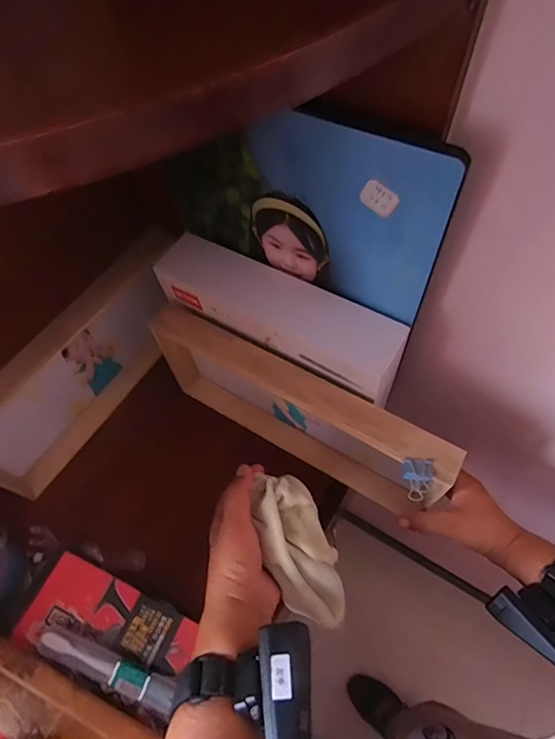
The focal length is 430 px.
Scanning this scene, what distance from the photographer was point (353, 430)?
43.3 cm

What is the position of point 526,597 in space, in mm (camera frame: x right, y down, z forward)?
(230, 211, 401)

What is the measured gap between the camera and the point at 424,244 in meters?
0.346

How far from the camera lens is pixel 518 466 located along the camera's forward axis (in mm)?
607

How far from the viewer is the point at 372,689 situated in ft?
3.625

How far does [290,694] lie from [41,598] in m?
0.325

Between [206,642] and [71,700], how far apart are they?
0.662 ft

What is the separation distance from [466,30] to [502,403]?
0.419 m

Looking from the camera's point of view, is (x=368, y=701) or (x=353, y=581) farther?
(x=353, y=581)

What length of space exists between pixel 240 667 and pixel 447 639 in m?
1.137

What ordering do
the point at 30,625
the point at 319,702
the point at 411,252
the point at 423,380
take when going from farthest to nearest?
1. the point at 319,702
2. the point at 423,380
3. the point at 30,625
4. the point at 411,252

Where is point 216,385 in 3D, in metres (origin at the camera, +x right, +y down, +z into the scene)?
(-0.090, 0.023, 0.643)

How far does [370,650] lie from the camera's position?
1.155 m

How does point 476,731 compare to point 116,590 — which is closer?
point 116,590

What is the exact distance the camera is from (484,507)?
1.491 ft

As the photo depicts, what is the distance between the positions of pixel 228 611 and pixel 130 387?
1.394ft

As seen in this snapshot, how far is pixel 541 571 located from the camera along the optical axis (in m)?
0.410

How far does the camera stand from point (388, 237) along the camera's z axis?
36.0cm

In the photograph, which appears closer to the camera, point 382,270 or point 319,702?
point 382,270

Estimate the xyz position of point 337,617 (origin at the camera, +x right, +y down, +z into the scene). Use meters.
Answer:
(0.054, 0.226, 0.396)

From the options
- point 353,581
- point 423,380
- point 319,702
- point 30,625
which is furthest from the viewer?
point 353,581

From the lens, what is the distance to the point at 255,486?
1.360 feet

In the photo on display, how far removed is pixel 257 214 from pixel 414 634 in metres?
1.224
